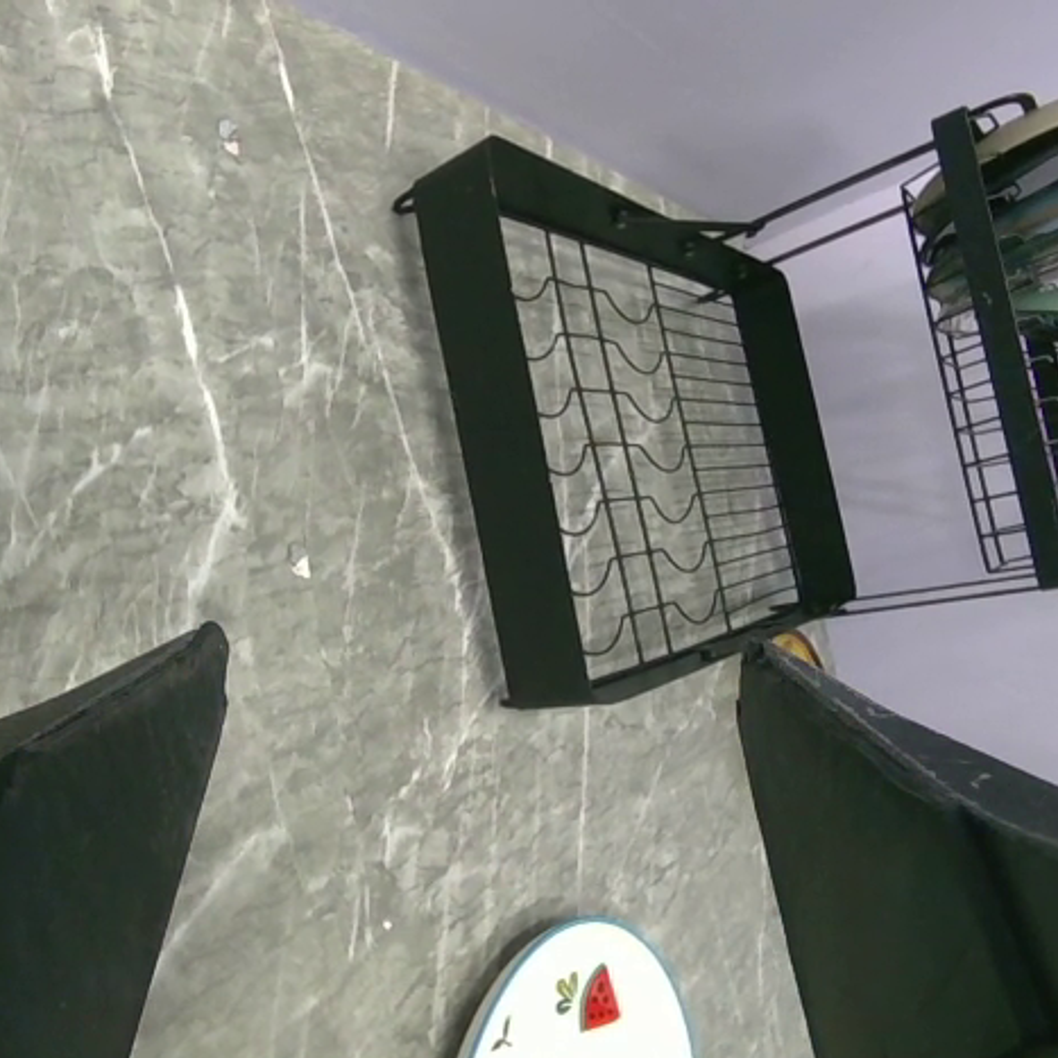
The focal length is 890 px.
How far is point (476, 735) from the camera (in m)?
0.451
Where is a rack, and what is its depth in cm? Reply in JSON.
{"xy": [658, 510], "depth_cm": 60.2}
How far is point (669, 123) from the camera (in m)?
0.644
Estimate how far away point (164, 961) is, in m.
0.308
